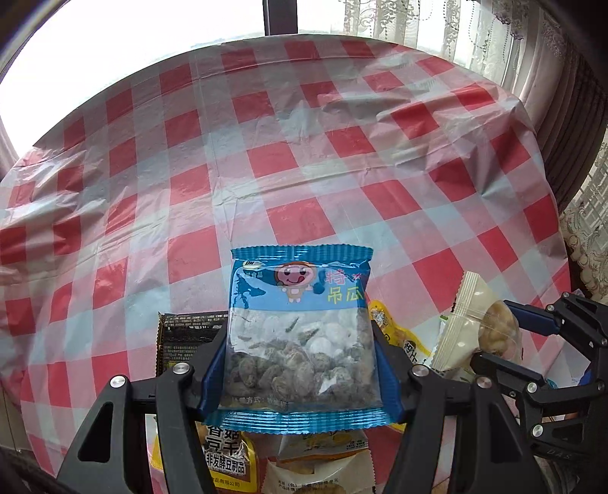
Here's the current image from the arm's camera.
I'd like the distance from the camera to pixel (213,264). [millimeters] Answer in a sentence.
From where the picture was taken, pixel (213,264) is about 209 millimeters away.
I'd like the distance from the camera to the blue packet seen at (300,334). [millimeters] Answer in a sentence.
From where the picture was taken, the blue packet seen at (300,334) is about 96 millimeters away.
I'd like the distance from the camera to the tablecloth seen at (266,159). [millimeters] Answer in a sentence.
From where the picture was taken, the tablecloth seen at (266,159) is about 279 millimeters away.
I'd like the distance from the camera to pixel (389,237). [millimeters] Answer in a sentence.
From where the picture was taken, pixel (389,237) is about 221 millimeters away.
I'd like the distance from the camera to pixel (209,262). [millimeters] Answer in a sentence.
From where the picture was taken, pixel (209,262) is about 210 millimeters away.
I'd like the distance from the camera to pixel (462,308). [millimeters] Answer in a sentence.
From where the picture was taken, pixel (462,308) is about 116 millimeters away.
